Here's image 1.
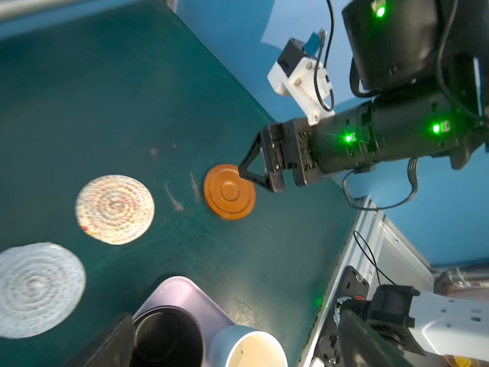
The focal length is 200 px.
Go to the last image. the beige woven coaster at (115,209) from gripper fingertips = 29.1 cm
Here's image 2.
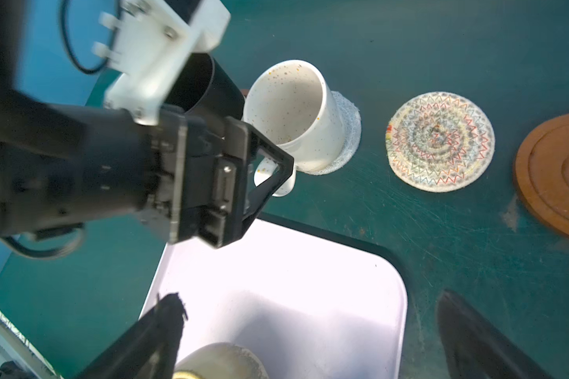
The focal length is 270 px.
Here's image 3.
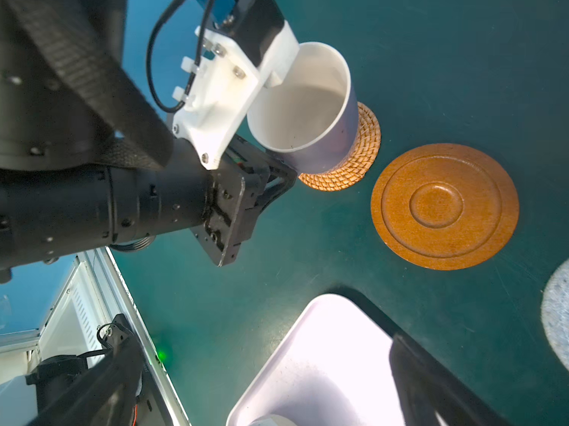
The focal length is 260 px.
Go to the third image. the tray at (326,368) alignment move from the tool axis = right: 7.2 cm; down: 17.1 cm
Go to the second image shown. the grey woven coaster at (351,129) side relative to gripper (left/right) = right
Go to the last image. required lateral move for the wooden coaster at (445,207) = right
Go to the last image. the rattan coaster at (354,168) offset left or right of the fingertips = right: 11.0 cm
